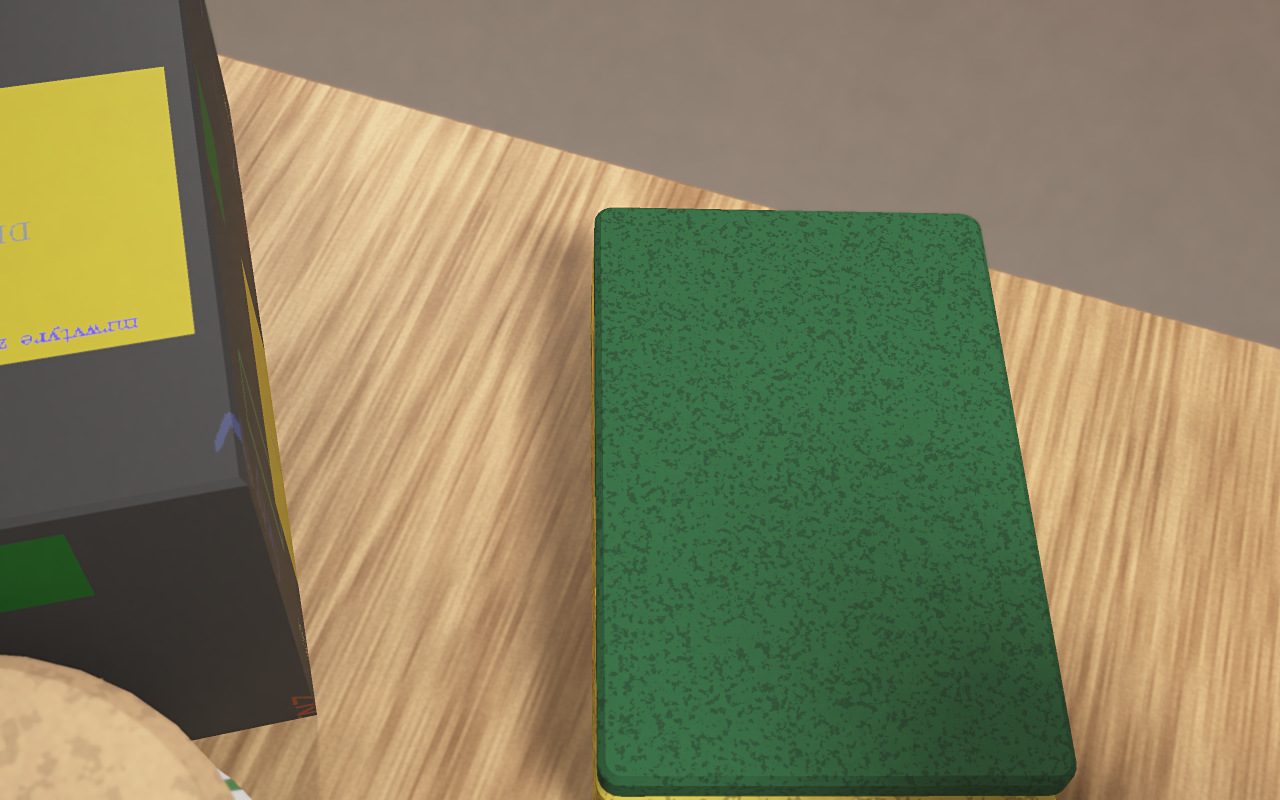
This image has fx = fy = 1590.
Compute the depth of pixel (609, 436) in camera coordinates. I need it in centimeters.
around 24 cm
Which is farther from the spot the photo was taken from, the sponge at (811, 516) or pixel (1156, 217)?
pixel (1156, 217)
Camera-to-pixel (39, 213) range? I need it in centimeters.
around 20 cm
Work out how far pixel (299, 602) is from the camera's viewpoint. I need it in centimeters.
around 24 cm
Which lies at the greater depth: pixel (252, 131) or pixel (58, 689)?
pixel (252, 131)
